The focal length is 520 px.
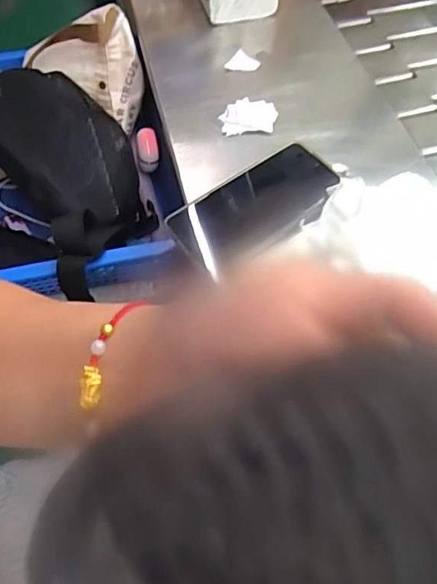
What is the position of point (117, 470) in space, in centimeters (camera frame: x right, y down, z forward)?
(-3.1, 5.3, 16.4)

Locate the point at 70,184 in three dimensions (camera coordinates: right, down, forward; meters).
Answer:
(-0.174, -0.127, 0.594)

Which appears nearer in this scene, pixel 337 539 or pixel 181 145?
pixel 337 539

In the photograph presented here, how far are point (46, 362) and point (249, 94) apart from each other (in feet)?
1.476

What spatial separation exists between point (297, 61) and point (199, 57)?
4.89 inches

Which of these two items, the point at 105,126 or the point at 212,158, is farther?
the point at 105,126

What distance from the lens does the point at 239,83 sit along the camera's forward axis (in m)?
0.583

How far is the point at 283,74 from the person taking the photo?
0.597 metres

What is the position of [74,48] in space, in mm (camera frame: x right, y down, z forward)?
(-185, -312, 631)

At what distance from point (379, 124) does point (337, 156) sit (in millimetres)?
77

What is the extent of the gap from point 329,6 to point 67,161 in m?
0.459

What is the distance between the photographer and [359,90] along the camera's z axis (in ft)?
1.974

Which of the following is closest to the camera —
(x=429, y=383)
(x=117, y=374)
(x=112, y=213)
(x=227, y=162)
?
(x=429, y=383)

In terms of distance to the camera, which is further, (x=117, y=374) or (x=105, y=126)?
(x=105, y=126)

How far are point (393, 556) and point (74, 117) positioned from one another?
550 mm

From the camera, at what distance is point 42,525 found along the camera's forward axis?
0.536 feet

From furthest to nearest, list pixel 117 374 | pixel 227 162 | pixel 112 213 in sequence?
pixel 112 213 → pixel 227 162 → pixel 117 374

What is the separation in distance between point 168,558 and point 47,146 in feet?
1.710

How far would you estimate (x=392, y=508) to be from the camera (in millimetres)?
162

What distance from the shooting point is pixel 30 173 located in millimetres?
578

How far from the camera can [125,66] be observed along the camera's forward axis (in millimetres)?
657

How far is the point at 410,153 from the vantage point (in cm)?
54.9

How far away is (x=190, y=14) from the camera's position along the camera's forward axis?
2.470 ft
